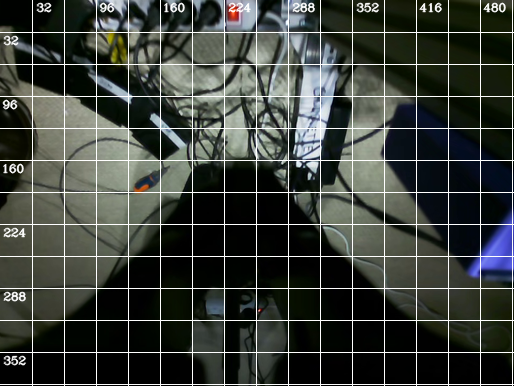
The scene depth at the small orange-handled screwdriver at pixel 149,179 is 61.9 centimetres.
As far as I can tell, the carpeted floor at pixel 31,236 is 71.2 centimetres from the camera.
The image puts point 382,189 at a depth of 66.0 centimetres.
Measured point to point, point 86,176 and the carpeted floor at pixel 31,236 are 26.0 centimetres apart.
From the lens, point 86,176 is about 62.7 centimetres away.
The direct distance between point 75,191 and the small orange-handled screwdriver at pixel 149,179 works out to 18.9 centimetres.
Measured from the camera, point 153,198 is 65.5 centimetres away.
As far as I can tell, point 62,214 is 67.1 centimetres from the camera.
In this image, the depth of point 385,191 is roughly 66.2 centimetres.
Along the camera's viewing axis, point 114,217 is 68.5 centimetres out.
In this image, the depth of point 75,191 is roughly 64.8 centimetres.
